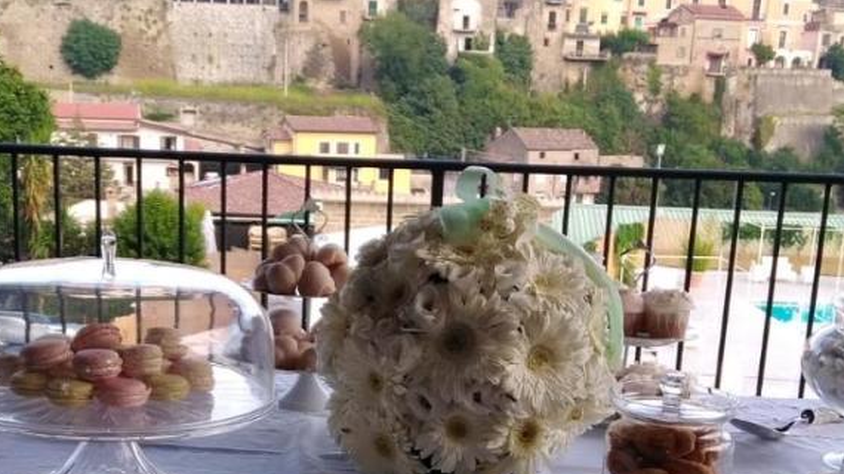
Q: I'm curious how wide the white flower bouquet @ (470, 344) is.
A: 28 centimeters.
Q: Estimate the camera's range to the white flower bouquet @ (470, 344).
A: 126 centimeters.
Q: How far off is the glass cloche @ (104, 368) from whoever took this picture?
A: 131 centimeters.
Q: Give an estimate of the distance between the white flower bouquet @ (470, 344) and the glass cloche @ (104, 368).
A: 33 centimeters.
